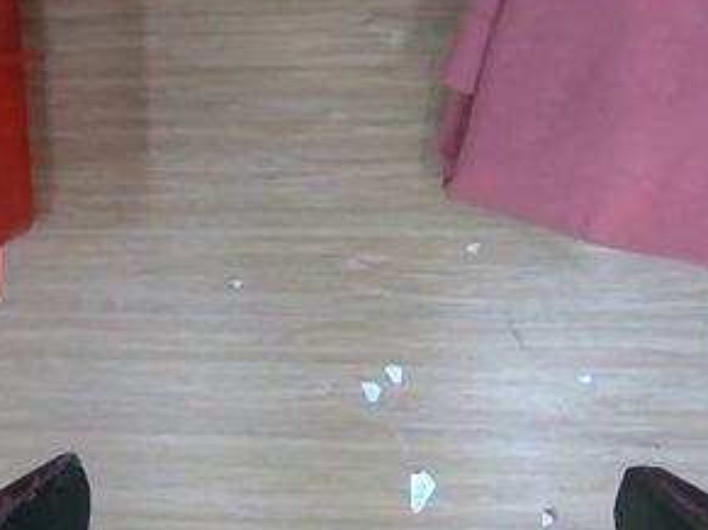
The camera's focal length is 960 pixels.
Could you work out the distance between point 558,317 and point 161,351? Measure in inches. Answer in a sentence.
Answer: Point 161,351 lies at a distance from point 558,317 of about 5.5in.
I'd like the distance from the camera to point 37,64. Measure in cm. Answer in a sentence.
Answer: The distance from the camera to point 37,64 is 32.4cm.
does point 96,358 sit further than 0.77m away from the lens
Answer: Nope
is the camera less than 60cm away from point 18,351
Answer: Yep
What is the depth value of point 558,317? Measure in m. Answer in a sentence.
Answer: Point 558,317 has a depth from the camera of 0.321m.
